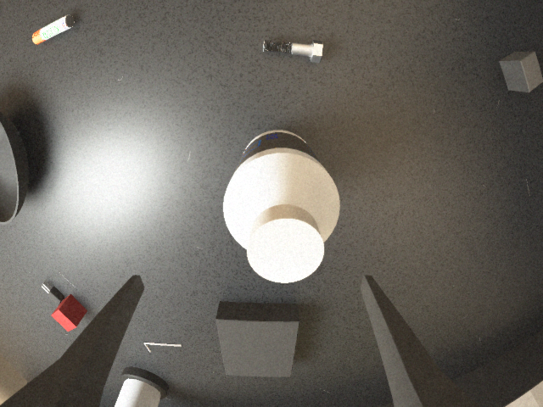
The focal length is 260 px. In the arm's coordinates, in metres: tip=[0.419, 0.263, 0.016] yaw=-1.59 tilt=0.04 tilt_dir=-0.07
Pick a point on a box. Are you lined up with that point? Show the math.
Box: at (258, 337)
Where the gripper would land: (252, 244)
Offset right in the picture ≈ -0.010 m, after correcting for the viewing angle (in raw pixels, the point is right of the landing spot)
Offset up in the picture ≈ -0.173 m
Picture right, in the arm's axes = (cos(yaw), sin(yaw)) = (cos(-1.59), sin(-1.59)) = (-0.019, -1.000)
Picture up, in the arm's axes = (-sin(yaw), cos(yaw)) = (1.000, -0.019)
Move = offset right × picture right + offset up × picture up = -0.010 × (-0.019, -1.000) + (-0.173) × (1.000, -0.019) = (-0.173, 0.013) m
Target = tip + move = (0.419, 0.263) + (-0.173, 0.013) = (0.246, 0.276) m
Distance to move = √((-0.173)² + 0.013²) = 0.173 m
Lined up (within 0.02 m)? 0.173 ≥ 0.02, so no
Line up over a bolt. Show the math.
Bolt: at (298, 49)
Where the gripper would land: (252, 244)
Offset right in the picture ≈ 0.030 m
Offset up in the picture ≈ 0.100 m
Picture right, in the arm's axes = (cos(yaw), sin(yaw)) = (cos(-1.59), sin(-1.59)) = (-0.019, -1.000)
Picture up, in the arm's axes = (-sin(yaw), cos(yaw)) = (1.000, -0.019)
Move = offset right × picture right + offset up × picture up = 0.030 × (-0.019, -1.000) + 0.100 × (1.000, -0.019) = (0.099, -0.032) m
Target = tip + move = (0.419, 0.263) + (0.099, -0.032) = (0.518, 0.231) m
Distance to move = √(0.099² + (-0.032)²) = 0.104 m
Lined up already (within 0.02 m)? 0.104 ≥ 0.02, so no
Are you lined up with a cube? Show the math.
Cube: at (69, 313)
Where the gripper would land: (252, 244)
Offset right in the picture ≈ -0.273 m
Offset up in the picture ≈ -0.175 m
Picture right, in the arm's axes = (cos(yaw), sin(yaw)) = (cos(-1.59), sin(-1.59)) = (-0.019, -1.000)
Picture up, in the arm's axes = (-sin(yaw), cos(yaw)) = (1.000, -0.019)
Move = offset right × picture right + offset up × picture up = -0.273 × (-0.019, -1.000) + (-0.175) × (1.000, -0.019) = (-0.170, 0.276) m
Target = tip + move = (0.419, 0.263) + (-0.170, 0.276) = (0.249, 0.539) m
Distance to move = √((-0.170)² + 0.276²) = 0.324 m
Lined up (within 0.02 m)? 0.324 ≥ 0.02, so no
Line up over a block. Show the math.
Block: at (522, 71)
Where the gripper would land: (252, 244)
Offset right in the picture ≈ 0.246 m
Offset up in the picture ≈ 0.116 m
Picture right, in the arm's axes = (cos(yaw), sin(yaw)) = (cos(-1.59), sin(-1.59)) = (-0.019, -1.000)
Picture up, in the arm's axes = (-sin(yaw), cos(yaw)) = (1.000, -0.019)
Move = offset right × picture right + offset up × picture up = 0.246 × (-0.019, -1.000) + 0.116 × (1.000, -0.019) = (0.111, -0.248) m
Target = tip + move = (0.419, 0.263) + (0.111, -0.248) = (0.530, 0.015) m
Distance to move = √(0.111² + (-0.248)²) = 0.272 m
Lined up already (within 0.02 m)? 0.272 ≥ 0.02, so no
